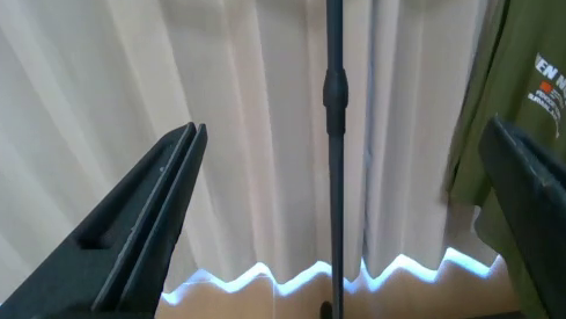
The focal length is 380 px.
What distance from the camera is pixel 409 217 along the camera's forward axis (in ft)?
2.98

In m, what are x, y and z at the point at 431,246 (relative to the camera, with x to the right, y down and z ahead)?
(0.379, 0.222, 0.939)

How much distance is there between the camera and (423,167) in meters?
0.79

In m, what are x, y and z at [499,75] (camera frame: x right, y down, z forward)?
(0.341, -0.132, 0.563)

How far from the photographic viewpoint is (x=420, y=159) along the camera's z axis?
0.78 meters

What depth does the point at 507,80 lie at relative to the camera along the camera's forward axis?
0.55 meters

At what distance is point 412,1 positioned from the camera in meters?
0.60

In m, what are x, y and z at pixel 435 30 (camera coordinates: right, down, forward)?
(0.263, -0.221, 0.621)

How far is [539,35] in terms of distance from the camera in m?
0.47

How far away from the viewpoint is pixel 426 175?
0.81 metres

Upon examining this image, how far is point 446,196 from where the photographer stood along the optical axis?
0.81 m

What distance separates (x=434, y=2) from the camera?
23.40 inches
